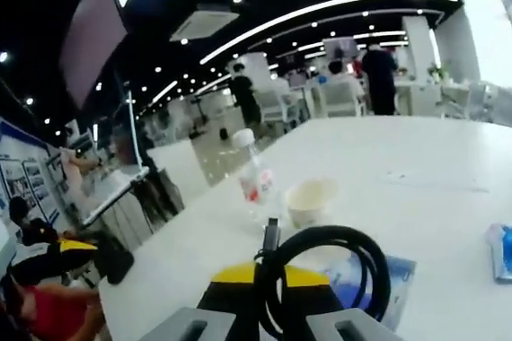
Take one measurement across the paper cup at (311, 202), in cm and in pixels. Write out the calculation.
Real size ≈ 6.3 cm
Opposite edges: (286, 207), (331, 199)
Size in the image = √((331 − 286)² + (207 − 199)²) = 46 px
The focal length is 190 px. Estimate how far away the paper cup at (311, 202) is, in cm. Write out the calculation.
Depth = focal length × real size ÷ size in the image = 190 × 6.3 ÷ 46 = 26.0 cm
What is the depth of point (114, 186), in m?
0.456
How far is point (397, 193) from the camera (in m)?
0.311
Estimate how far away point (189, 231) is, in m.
0.398
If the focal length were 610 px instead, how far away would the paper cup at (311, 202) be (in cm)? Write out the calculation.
Depth = focal length × real size ÷ size in the image = 610 × 6.3 ÷ 46 = 83.5 cm
